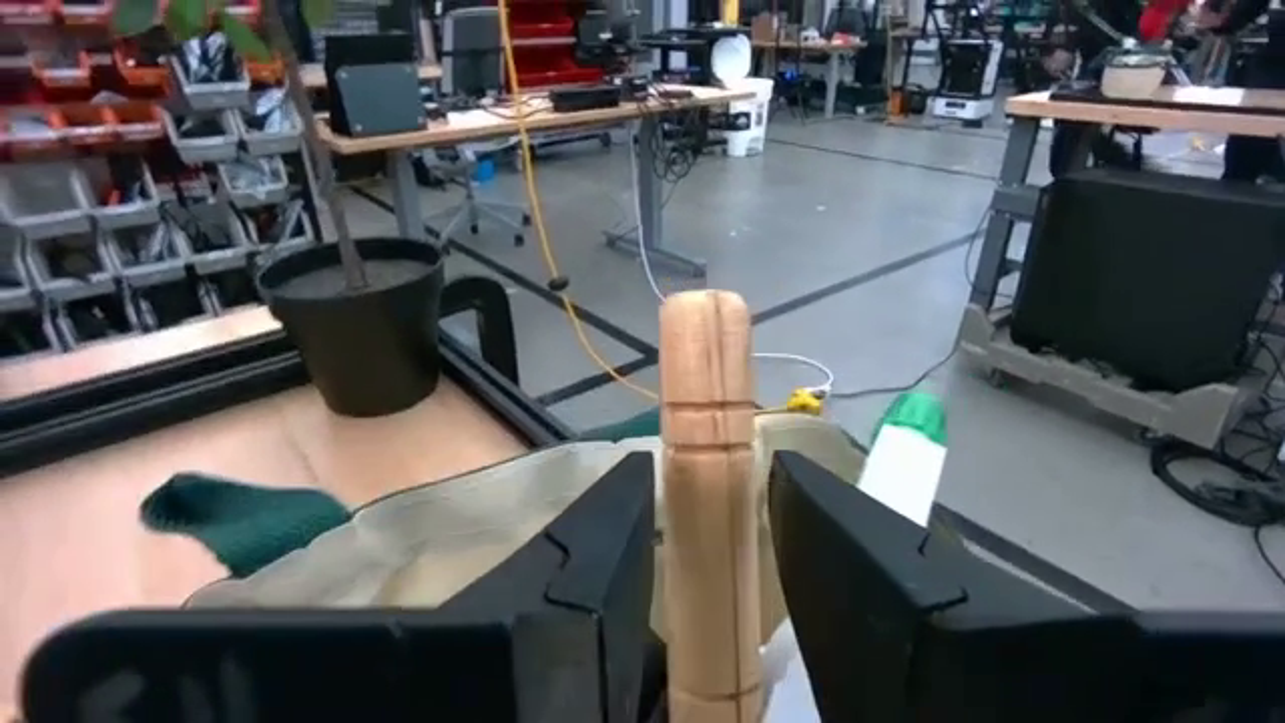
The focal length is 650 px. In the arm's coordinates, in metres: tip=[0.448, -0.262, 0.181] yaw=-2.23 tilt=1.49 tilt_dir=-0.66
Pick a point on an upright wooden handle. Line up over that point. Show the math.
Upright wooden handle: at (703, 483)
Where the gripper would land: (707, 474)
Error right in the picture ≈ -0.001 m
Error up in the picture ≈ -0.002 m
Picture right, in the arm's axes = (cos(yaw), sin(yaw)) = (cos(-2.23), sin(-2.23)) = (-0.612, -0.790)
Picture up, in the arm's axes = (-sin(yaw), cos(yaw)) = (0.790, -0.612)
Move = error right · picture right + error up · picture up = -0.001 · (-0.612, -0.790) + (-0.002) · (0.790, -0.612) = (-0.001, 0.002) m
New position = tip + move = (0.448, -0.262) + (-0.001, 0.002) = (0.447, -0.260) m
Distance to move = √((-0.001)² + 0.002²) = 0.002 m
Lined up to begin with (within 0.02 m)? 0.002 < 0.02, so yes
